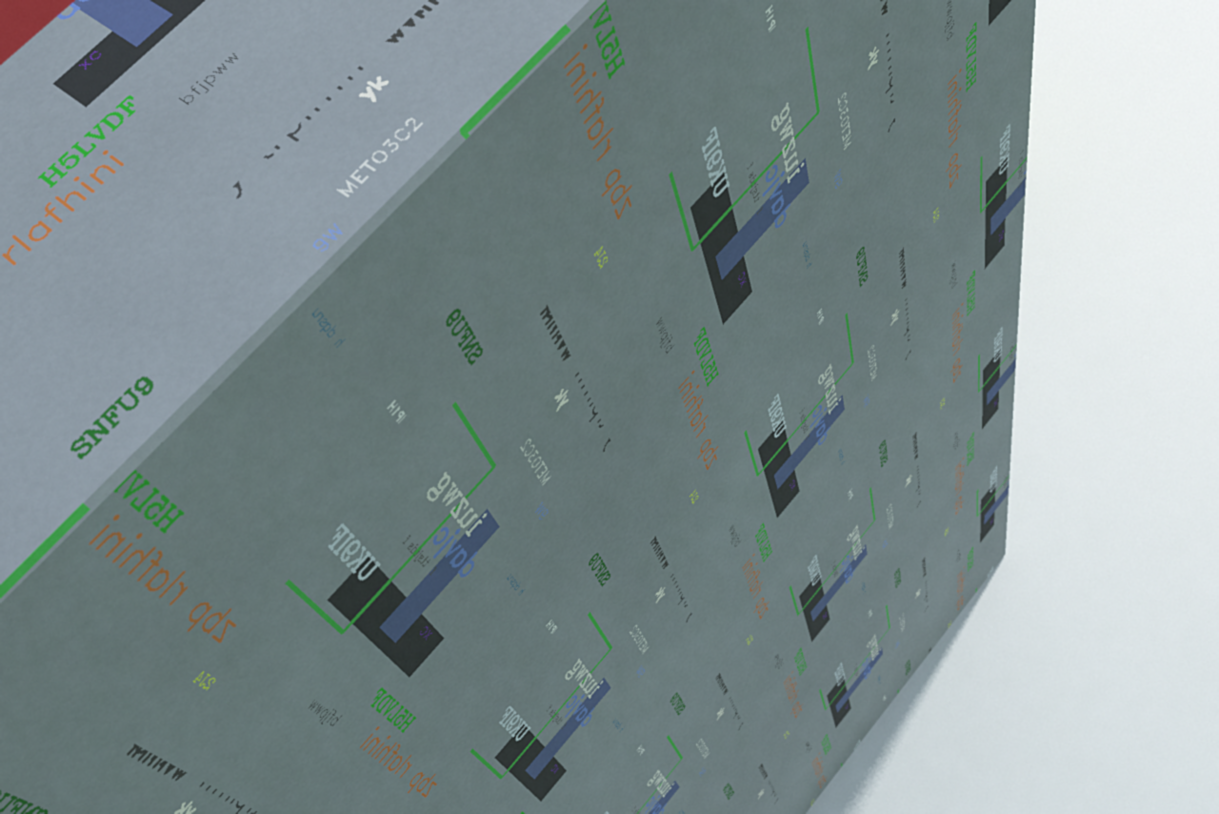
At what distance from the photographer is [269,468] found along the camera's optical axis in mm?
138

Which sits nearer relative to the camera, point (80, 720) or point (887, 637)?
point (80, 720)

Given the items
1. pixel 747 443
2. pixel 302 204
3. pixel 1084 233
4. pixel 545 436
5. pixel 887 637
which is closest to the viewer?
pixel 302 204

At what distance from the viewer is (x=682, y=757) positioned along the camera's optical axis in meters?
0.280

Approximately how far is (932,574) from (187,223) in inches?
10.29

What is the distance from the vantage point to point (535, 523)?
185 mm

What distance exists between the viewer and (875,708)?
15.15 inches

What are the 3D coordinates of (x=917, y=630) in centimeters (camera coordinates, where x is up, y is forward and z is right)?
(-6.1, 37.5, 8.4)

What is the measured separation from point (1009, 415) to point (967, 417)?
0.100ft

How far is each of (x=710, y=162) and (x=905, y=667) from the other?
249 mm

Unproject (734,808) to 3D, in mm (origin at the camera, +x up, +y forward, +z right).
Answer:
(-96, 328, 30)

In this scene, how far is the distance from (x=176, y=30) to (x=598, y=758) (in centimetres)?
14.7

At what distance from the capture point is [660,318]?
18.2cm

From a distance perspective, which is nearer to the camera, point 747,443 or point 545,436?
point 545,436

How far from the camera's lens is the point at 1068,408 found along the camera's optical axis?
42.9 centimetres

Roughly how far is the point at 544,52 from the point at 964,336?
6.43 inches

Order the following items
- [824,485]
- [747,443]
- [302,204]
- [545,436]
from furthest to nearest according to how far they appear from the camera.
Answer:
[824,485]
[747,443]
[545,436]
[302,204]

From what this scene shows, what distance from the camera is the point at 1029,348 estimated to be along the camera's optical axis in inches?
17.42

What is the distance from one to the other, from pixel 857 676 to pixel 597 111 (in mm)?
236

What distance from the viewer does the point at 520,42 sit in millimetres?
139

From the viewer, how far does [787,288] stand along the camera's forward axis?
0.206 m

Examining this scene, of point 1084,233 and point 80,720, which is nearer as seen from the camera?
point 80,720

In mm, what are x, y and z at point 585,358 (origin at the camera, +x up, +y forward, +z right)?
(6, 173, -3)
